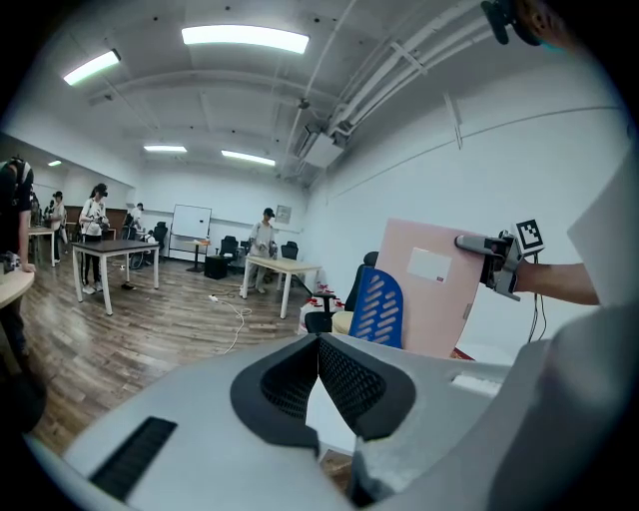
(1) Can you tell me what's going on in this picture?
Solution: A gripper's-eye view shows a hand-worn device holding a pink folder beside a blue slotted object, while several people stand near tables in a large room.
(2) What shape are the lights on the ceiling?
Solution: Long rectangles
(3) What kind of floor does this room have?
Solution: The room has a wood-look plank floor.
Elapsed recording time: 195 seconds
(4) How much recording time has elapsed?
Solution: The elapsed recording time is 195 seconds.
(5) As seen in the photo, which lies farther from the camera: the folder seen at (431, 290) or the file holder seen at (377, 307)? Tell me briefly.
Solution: Looks like the file holder.
